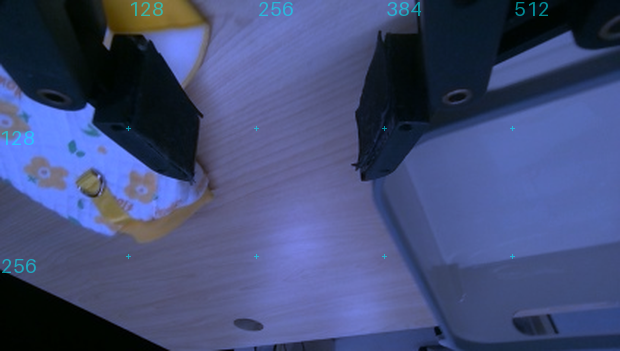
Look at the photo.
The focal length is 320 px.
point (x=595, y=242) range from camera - 30 cm
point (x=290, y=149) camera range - 26 cm
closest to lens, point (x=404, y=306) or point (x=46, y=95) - Point (x=46, y=95)
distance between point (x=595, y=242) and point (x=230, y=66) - 37 cm
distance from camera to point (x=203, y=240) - 36 cm
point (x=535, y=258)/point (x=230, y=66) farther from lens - Point (x=535, y=258)
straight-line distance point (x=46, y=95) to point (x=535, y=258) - 39 cm
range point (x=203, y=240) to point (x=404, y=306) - 28 cm
